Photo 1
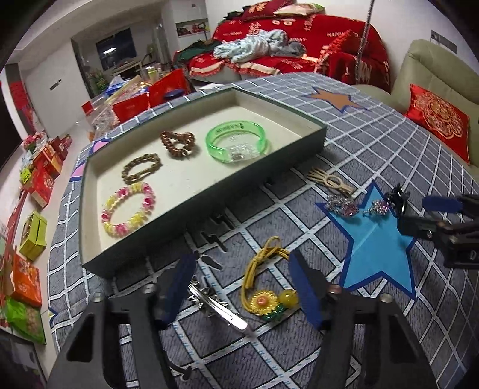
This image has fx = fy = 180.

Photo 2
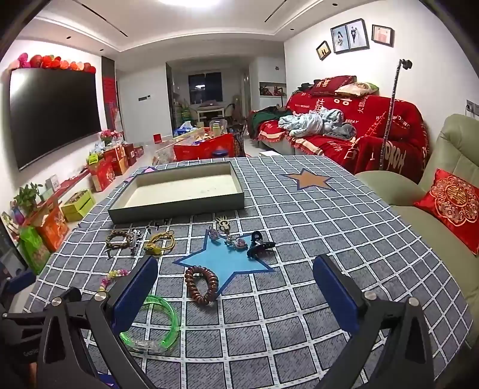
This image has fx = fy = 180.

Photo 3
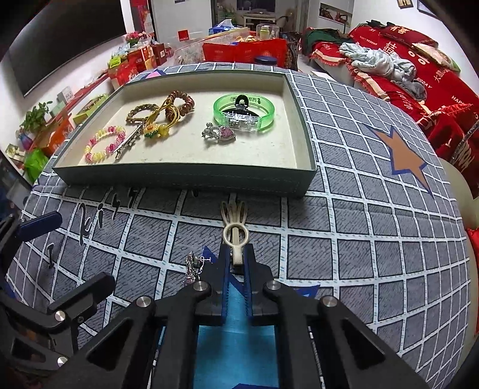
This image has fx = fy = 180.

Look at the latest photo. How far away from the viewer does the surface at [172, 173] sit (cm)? About 13.8cm from the camera.
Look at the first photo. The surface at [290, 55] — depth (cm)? Roughly 112.8cm from the viewpoint.
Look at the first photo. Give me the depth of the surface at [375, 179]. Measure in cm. Maybe 17.5cm.
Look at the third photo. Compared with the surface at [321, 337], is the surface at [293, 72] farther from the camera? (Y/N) Y
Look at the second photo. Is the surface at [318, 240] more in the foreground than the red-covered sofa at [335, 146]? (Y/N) Y
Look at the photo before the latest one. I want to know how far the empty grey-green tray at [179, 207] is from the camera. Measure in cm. Somewhere near 34.0cm.
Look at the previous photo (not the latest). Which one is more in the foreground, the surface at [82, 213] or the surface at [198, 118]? The surface at [82, 213] is the nearer one.
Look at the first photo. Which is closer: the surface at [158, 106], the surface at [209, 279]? The surface at [209, 279] is nearer the lens.
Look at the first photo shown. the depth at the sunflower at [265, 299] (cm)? Depth: 11.0cm.
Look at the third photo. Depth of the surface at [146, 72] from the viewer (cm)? Estimated at 35.4cm.
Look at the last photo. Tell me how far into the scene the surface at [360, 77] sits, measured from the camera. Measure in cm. Looks like 84.6cm.
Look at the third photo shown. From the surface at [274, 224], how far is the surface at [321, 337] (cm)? It comes to 9.5cm.
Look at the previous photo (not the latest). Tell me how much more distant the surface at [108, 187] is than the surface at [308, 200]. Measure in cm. By about 161.2cm.
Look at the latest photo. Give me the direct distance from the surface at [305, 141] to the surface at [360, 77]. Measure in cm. I get 139.1cm.
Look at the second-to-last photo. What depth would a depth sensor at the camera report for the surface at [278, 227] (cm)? Close to 30.6cm.
